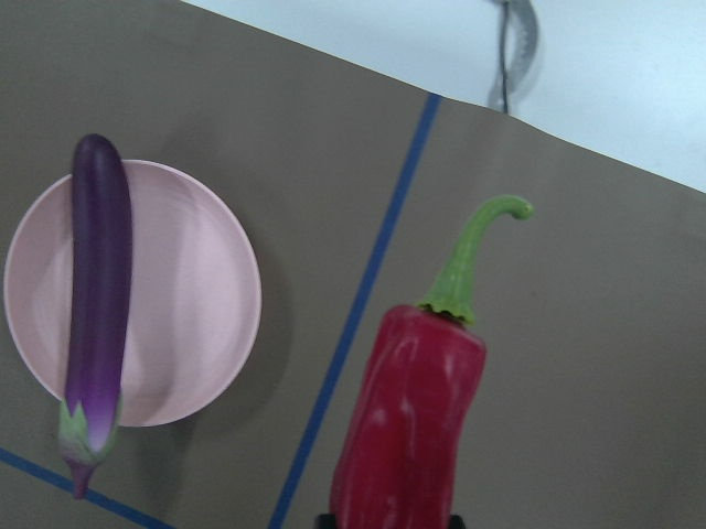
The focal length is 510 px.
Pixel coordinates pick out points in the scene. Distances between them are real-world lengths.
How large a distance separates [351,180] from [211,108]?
0.125m

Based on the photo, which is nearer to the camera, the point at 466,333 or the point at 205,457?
the point at 466,333

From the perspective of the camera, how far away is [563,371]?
39.1cm

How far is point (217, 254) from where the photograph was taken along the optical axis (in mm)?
395

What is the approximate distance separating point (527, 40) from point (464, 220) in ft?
0.549

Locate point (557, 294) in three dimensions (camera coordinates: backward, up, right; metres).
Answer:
(-0.390, -0.021, 0.156)

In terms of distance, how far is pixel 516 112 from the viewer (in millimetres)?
414

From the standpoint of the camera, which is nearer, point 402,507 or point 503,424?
point 402,507

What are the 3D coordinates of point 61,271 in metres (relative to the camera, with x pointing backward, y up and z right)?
(-0.410, -0.004, -0.234)

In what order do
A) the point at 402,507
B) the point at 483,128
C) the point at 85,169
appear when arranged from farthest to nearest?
the point at 483,128 → the point at 85,169 → the point at 402,507

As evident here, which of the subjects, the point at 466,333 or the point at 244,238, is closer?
the point at 466,333

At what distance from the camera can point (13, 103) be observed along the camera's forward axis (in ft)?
1.369

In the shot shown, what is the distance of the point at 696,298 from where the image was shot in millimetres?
383

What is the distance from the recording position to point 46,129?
41.6cm

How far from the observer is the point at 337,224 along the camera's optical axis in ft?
1.310

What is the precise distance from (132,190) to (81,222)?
57 millimetres

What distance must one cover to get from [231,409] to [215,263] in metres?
0.117

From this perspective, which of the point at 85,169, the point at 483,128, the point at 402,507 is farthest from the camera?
the point at 483,128

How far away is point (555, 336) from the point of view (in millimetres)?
391

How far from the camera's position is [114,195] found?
0.366m

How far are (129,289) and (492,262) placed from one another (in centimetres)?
27.5

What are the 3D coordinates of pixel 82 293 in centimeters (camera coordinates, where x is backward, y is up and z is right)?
(-35.8, -1.9, -18.9)

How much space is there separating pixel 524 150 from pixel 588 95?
82mm
